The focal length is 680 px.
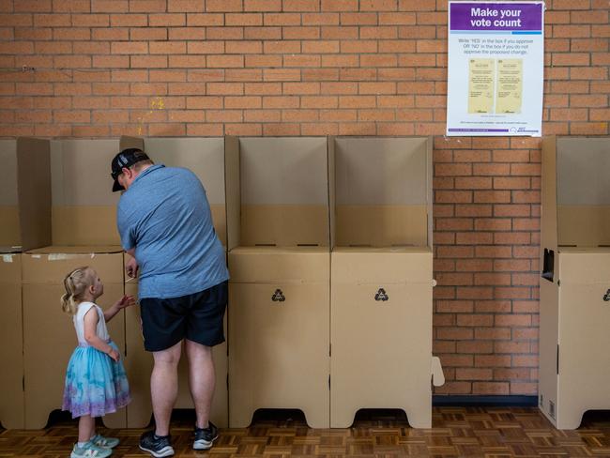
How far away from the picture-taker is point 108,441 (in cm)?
322

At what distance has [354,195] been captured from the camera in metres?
3.71

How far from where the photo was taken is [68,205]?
375 centimetres

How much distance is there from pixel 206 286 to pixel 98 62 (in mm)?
1567

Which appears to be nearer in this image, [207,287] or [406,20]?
[207,287]

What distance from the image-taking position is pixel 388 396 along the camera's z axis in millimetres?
3400

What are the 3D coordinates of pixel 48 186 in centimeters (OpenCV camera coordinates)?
(-140, -23, 371)

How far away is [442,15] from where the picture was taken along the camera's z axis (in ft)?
12.2

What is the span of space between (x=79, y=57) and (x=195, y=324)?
172 centimetres

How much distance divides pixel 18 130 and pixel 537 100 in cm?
289

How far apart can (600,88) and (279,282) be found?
2.06m

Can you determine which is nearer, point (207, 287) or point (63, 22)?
point (207, 287)

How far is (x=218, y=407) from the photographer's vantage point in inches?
136

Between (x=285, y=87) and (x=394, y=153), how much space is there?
2.30 feet

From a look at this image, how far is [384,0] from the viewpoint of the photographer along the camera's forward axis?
12.2 ft

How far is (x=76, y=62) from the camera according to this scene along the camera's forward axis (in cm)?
379

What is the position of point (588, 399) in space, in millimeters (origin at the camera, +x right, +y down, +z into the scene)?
(1414, 848, 3398)

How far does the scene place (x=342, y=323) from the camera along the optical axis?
337 cm

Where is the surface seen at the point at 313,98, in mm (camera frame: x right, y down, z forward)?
(49, -722, 3762)

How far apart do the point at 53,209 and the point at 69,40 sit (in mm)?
941
